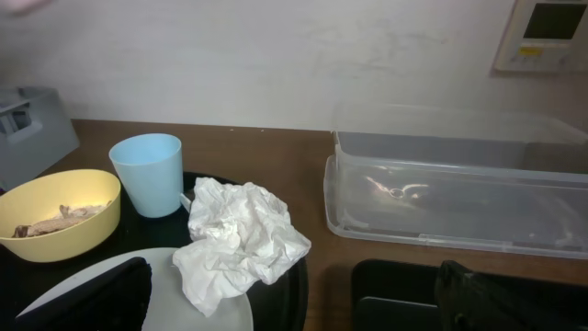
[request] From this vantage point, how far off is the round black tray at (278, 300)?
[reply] 0.265m
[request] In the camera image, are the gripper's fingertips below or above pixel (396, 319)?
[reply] above
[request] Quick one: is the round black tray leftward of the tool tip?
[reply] yes
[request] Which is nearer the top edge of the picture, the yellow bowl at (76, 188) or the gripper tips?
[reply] the yellow bowl at (76, 188)
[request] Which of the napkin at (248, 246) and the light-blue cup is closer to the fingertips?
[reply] the napkin
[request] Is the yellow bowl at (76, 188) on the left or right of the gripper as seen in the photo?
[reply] left
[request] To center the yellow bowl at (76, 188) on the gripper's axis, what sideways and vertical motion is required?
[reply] 0.265m left / 0.106m down
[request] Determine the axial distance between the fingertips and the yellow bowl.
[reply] 0.244m
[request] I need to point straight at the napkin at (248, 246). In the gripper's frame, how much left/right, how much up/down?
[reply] 0.040m left / 0.109m down
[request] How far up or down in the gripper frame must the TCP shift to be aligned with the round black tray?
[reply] 0.149m down
